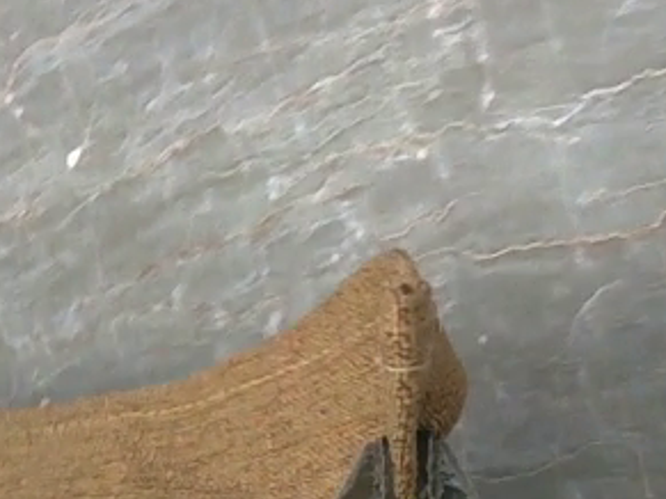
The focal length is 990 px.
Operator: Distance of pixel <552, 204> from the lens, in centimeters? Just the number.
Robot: 22.1
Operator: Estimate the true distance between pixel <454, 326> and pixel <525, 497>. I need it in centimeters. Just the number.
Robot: 4.3
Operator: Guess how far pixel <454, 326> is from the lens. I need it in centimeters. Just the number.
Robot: 22.3
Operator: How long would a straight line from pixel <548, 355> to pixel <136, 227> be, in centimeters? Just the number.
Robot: 12.6
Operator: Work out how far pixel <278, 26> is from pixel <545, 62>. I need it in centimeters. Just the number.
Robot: 8.1
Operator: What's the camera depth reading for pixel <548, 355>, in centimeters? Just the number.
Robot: 20.9
